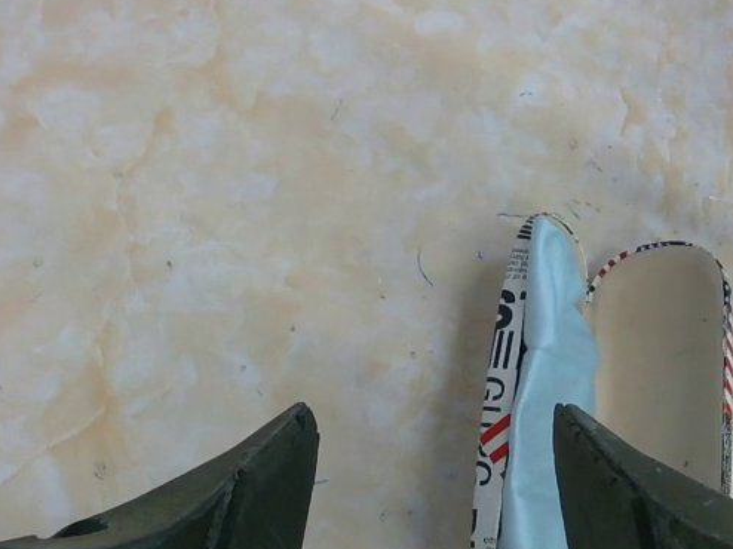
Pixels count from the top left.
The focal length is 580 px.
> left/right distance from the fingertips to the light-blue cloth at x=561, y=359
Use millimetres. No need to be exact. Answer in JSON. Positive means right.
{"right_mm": 45}
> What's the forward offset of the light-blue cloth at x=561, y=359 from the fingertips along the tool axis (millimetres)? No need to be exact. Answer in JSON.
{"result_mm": 49}
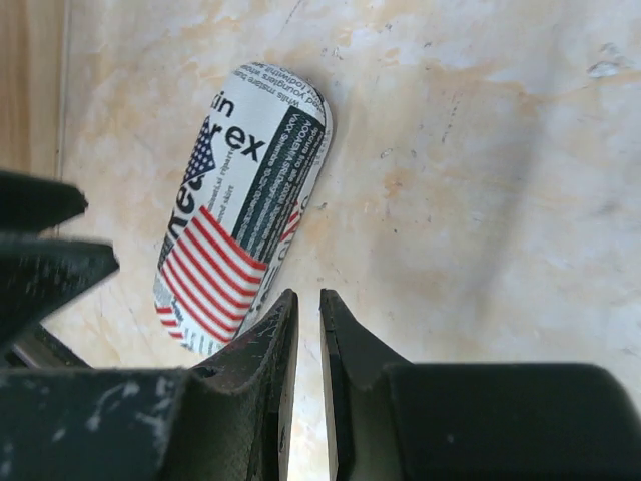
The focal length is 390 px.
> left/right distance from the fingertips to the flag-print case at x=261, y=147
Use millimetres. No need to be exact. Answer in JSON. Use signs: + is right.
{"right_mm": -23}
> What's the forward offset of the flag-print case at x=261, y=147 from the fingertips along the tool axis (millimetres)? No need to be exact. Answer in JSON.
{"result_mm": 67}
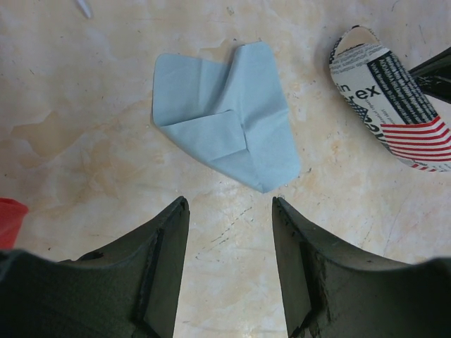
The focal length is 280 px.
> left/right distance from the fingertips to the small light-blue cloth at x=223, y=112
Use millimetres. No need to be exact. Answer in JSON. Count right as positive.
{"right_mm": -7}
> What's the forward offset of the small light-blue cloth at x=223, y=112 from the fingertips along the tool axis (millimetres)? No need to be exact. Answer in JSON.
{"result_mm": 110}
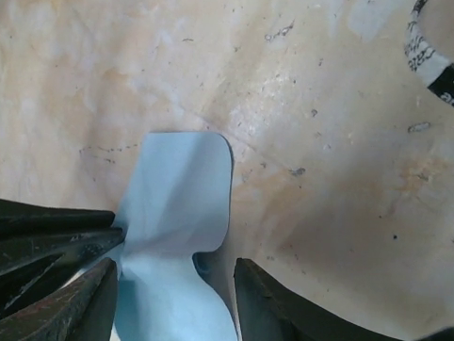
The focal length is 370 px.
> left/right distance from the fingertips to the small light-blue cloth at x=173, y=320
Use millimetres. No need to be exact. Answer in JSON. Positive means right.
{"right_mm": -3}
